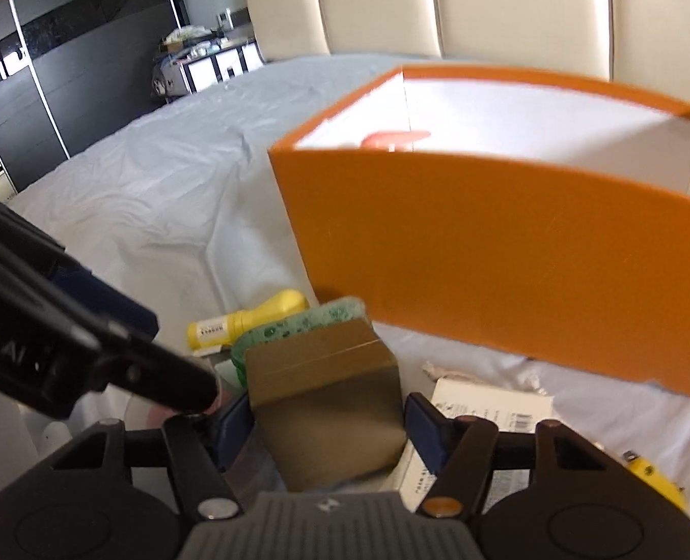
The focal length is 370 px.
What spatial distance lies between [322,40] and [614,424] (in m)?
1.388

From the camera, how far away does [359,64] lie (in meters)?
0.956

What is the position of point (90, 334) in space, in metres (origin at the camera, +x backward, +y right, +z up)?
(-0.081, -0.065, -0.013)

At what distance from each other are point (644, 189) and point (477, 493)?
12.6 centimetres

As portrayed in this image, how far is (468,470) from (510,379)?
0.143 m

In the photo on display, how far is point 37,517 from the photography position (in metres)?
0.037

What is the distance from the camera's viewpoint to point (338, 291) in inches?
9.52

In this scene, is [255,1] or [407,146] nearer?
[407,146]

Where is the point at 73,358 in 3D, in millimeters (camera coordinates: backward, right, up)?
(-71, -63, -17)

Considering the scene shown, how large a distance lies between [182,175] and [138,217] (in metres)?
0.114

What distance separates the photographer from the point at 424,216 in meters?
0.173

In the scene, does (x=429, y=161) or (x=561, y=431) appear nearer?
(x=561, y=431)

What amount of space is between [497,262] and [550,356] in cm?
7.0

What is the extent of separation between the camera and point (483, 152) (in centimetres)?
34.3

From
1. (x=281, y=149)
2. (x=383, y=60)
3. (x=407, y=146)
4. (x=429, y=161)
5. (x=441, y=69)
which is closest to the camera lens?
(x=429, y=161)

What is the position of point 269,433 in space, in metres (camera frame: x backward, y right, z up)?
(-0.125, -0.026, -0.054)

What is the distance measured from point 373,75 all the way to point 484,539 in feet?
3.101

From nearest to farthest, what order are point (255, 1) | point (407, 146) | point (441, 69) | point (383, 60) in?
point (407, 146), point (441, 69), point (383, 60), point (255, 1)

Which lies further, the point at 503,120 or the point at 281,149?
the point at 503,120

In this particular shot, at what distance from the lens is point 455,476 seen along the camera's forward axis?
0.065m

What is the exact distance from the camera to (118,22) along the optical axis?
153.1 centimetres

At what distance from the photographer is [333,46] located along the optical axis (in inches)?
45.23

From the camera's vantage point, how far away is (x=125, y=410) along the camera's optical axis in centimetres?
21.5
